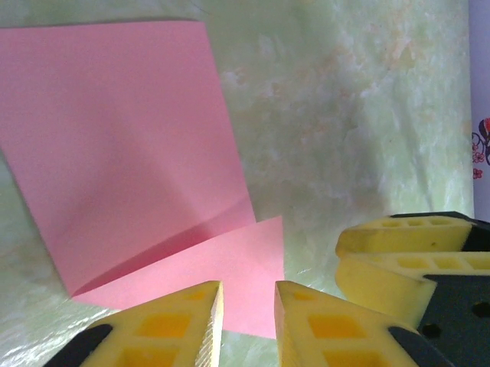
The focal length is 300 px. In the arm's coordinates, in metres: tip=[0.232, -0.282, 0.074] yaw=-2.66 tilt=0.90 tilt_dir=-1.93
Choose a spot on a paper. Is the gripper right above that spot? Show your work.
Paper: at (118, 141)
Where the gripper would land: (158, 249)
Gap right in the image ≈ -0.020 m
Gap up in the image ≈ 0.048 m
Image right, in the arm's axes = (cos(yaw), sin(yaw)) = (cos(-2.66), sin(-2.66)) = (-0.886, -0.463)
Image up, in the arm's axes = (-sin(yaw), cos(yaw)) = (0.463, -0.886)
Move = gap right · image right + gap up · image up = -0.020 · (-0.886, -0.463) + 0.048 · (0.463, -0.886) = (0.040, -0.033) m
New position = tip + move = (0.232, -0.282) + (0.040, -0.033) = (0.272, -0.315) m
Distance to move = √(0.040² + (-0.033)²) = 0.052 m
Lined up (within 0.02 m)? 0.052 ≥ 0.02, so no
